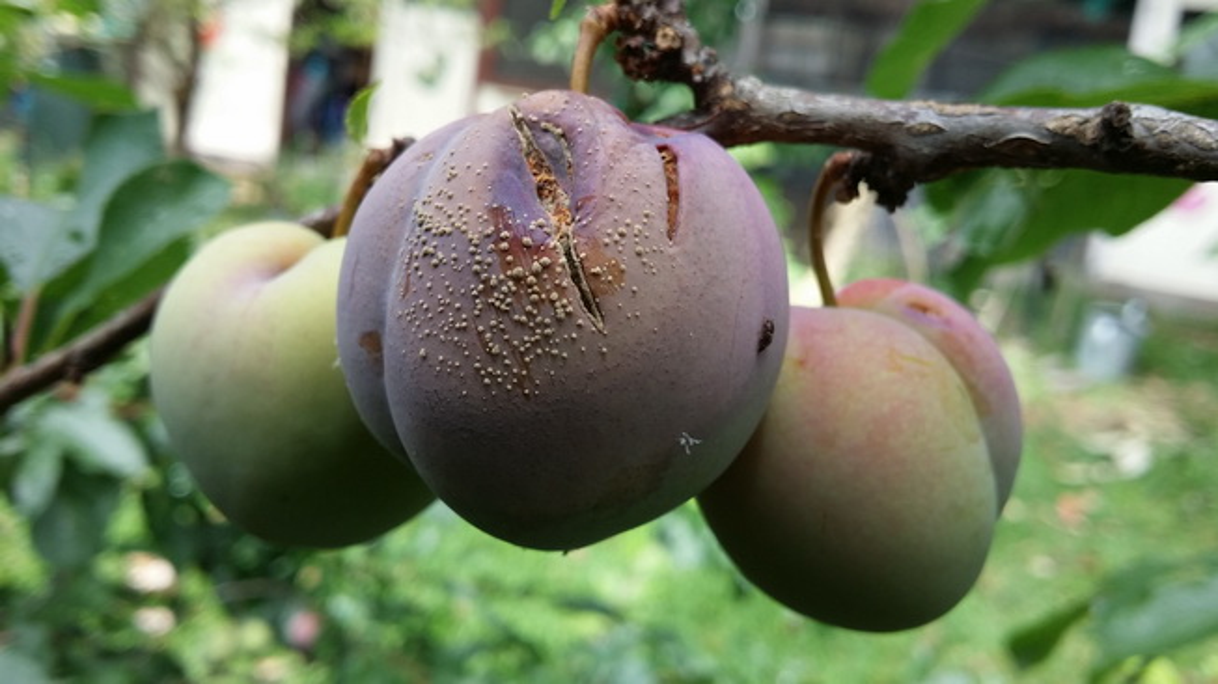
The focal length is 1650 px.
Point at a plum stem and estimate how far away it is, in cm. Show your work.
Position in the image: (817, 213)
Edges: (821, 300), (834, 153)
Span in pixels = sqrt((834 - 821)**2 + (300 - 153)**2) = 148 px
Physical span ~ 1.8 cm
Depth = focal length * physical span / span in pixels = 1650 * 1.8 / 148 = 20.1 cm
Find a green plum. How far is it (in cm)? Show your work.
Position in the image: (871, 466)
Edges: (816, 615), (935, 295)
Span in pixels = sqrt((935 - 816)**2 + (615 - 295)**2) = 341 px
Physical span ~ 3.7 cm
Depth = focal length * physical span / span in pixels = 1650 * 3.7 / 341 = 17.9 cm
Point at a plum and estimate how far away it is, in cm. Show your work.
Position in the image: (562, 315)
Edges: (342, 293), (786, 338)
Span in pixels = sqrt((786 - 342)**2 + (338 - 293)**2) = 446 px
Physical span ~ 4.2 cm
Depth = focal length * physical span / span in pixels = 1650 * 4.2 / 446 = 15.5 cm
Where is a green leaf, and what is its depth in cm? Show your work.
Position in the image: (1041, 211)
Edges: (950, 224), (1187, 189)
Span in pixels = sqrt((1187 - 950)**2 + (224 - 189)**2) = 240 px
Physical span ~ 3.7 cm
Depth = focal length * physical span / span in pixels = 1650 * 3.7 / 240 = 25.4 cm
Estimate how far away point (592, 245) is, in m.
0.151
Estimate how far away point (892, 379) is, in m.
0.181
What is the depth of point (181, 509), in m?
0.308
